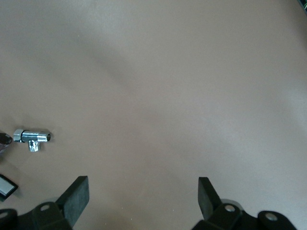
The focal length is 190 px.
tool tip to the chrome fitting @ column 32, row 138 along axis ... 0.175 m.
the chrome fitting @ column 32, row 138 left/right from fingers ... Left: 0.215 m.
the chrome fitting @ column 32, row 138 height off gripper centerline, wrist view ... Up: 0.008 m.
